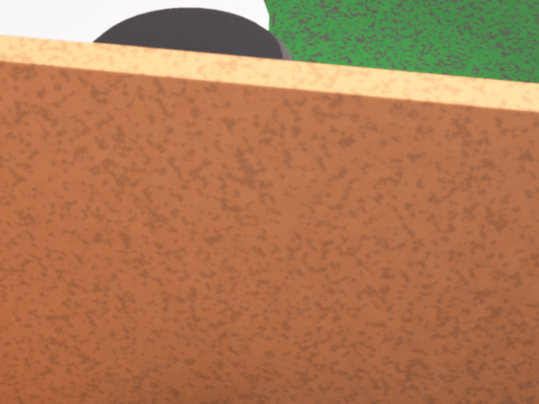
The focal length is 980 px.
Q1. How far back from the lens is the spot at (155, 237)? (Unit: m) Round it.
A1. 0.25 m.

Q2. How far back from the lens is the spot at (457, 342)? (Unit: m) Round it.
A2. 0.26 m.

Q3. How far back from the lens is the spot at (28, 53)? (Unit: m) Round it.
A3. 0.22 m.

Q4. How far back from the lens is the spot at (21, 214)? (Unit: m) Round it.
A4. 0.25 m.

